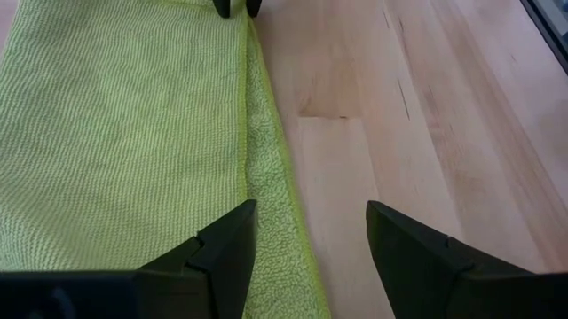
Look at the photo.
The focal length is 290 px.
<question>For this image, determine the depth of pixel 269,69.
a: 4.8 inches b: 2.9 inches c: 7.9 inches d: 1.7 inches</question>
<answer>c</answer>
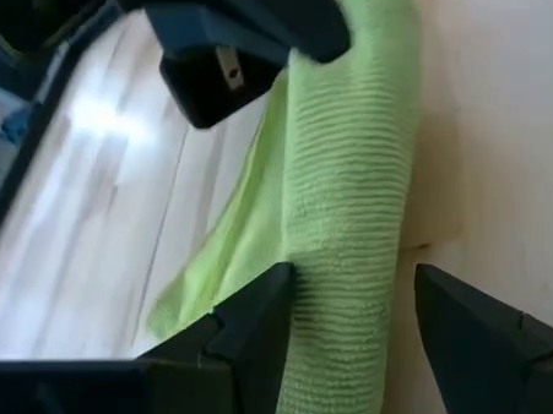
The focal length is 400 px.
<question>For this image, determine the depth of pixel 27,250.
a: 15.3 inches b: 9.7 inches c: 24.1 inches d: 38.1 inches</question>
<answer>a</answer>
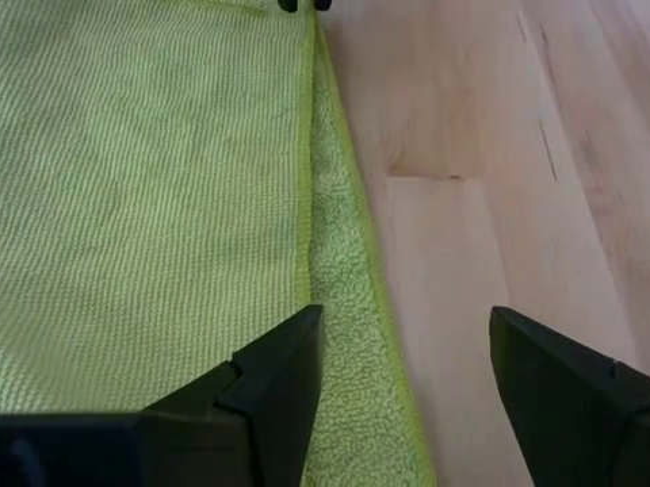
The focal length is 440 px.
<question>For this image, determine the depth of pixel 511,367.
a: 3.5 inches b: 7.4 inches</question>
<answer>a</answer>
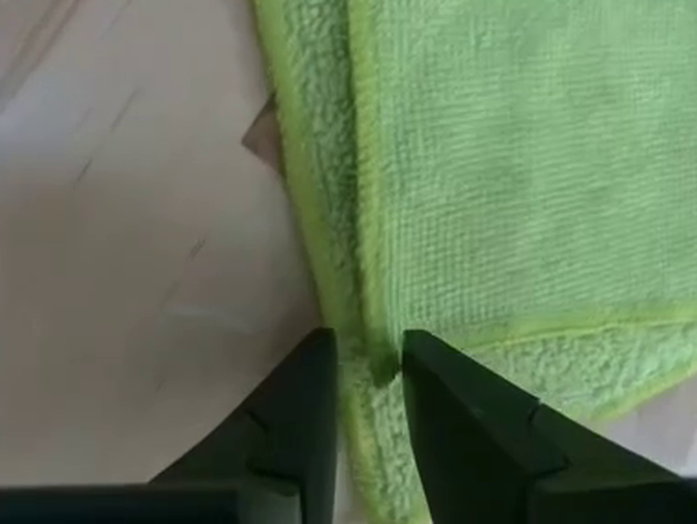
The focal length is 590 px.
<question>For this image, determine the depth of pixel 149,253.
a: 1.5 inches b: 2.5 inches c: 4.2 inches d: 0.9 inches</question>
<answer>c</answer>
